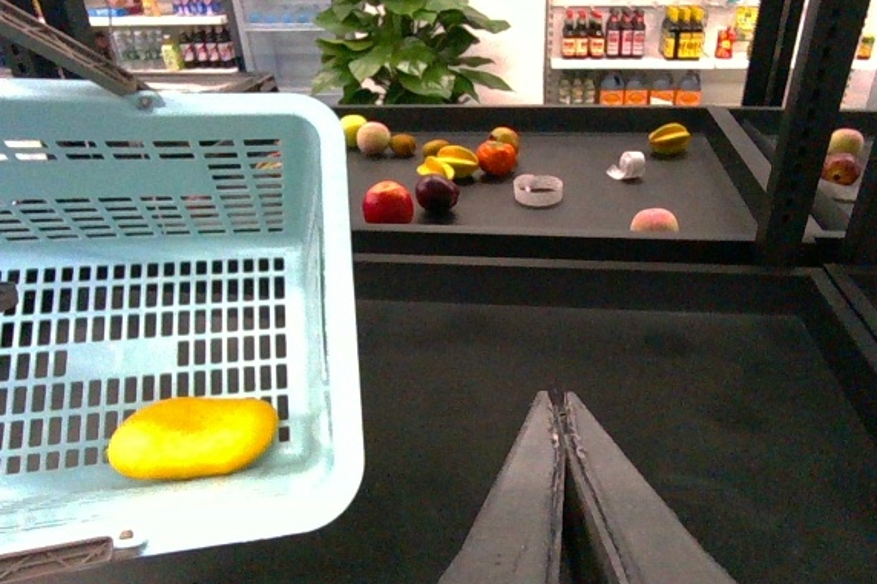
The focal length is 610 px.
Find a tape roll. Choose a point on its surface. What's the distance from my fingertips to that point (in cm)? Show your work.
Where the fingertips would meet: at (539, 406), depth ~ 10.0 cm
Tape roll: at (537, 187), depth ~ 124.0 cm
Forward = object depth - fingertip depth = 124.0 - 10.0 = 114.0 cm
Right of the fingertips ~ 8.5 cm
Down from the fingertips ~ -18.7 cm
Distance = sqrt(forward**2 + right**2 + down**2) = sqrt(114.0**2 + 8.5**2 + (-18.7)**2) = 115.8 cm
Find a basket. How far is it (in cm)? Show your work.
Pixel: (331, 278)
Opposite edges: (182, 95), (182, 549)
Size in the image = 549 - 95 = 454 px
Real size ~ 27.9 cm
Distance = focal length * real size / size in the image = 610 * 27.9 / 454 = 37.5 cm
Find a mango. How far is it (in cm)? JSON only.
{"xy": [192, 439], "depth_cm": 45.0}
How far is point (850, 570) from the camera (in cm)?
53.4
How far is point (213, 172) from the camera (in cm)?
46.1
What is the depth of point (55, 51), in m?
0.337
